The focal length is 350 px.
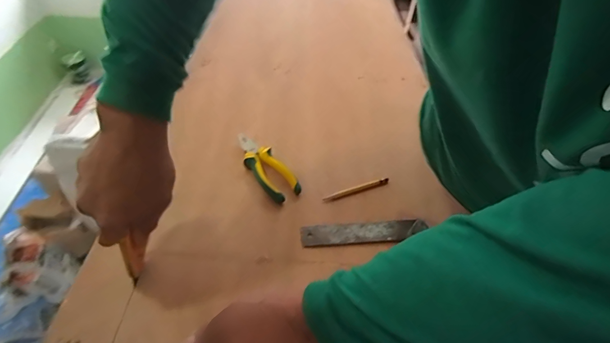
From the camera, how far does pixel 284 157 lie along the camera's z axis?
0.602 meters

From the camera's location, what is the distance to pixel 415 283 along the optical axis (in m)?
0.245

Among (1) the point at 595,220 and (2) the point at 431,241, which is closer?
(1) the point at 595,220

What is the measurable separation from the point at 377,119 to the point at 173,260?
49.1 cm

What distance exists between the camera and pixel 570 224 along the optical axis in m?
0.178

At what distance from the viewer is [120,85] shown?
0.308m

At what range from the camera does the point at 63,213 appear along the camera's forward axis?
5.912 feet

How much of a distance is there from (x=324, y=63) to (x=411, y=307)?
75.1 centimetres

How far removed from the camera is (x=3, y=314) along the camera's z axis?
1674mm

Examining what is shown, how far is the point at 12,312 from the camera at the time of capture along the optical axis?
5.563 feet

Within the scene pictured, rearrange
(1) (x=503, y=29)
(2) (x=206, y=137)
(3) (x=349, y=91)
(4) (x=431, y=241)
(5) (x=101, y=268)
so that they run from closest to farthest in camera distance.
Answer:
(1) (x=503, y=29) < (4) (x=431, y=241) < (5) (x=101, y=268) < (2) (x=206, y=137) < (3) (x=349, y=91)

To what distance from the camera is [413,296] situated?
0.242 meters

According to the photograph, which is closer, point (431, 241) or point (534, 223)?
point (534, 223)

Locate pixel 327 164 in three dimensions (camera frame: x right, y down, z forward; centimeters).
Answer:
(3.9, -1.2, 60.7)

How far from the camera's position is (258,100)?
708mm

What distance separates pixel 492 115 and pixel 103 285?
0.444 meters

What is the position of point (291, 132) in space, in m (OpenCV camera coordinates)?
(-0.026, -0.074, 0.663)

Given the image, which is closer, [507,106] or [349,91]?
[507,106]

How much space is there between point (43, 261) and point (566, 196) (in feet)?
6.657

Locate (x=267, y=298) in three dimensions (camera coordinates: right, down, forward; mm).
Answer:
(-41, 138, 380)

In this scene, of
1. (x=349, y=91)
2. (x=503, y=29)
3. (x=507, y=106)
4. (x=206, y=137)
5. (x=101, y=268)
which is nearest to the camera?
(x=503, y=29)

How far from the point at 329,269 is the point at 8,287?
1.724m

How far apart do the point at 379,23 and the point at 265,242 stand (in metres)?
0.904
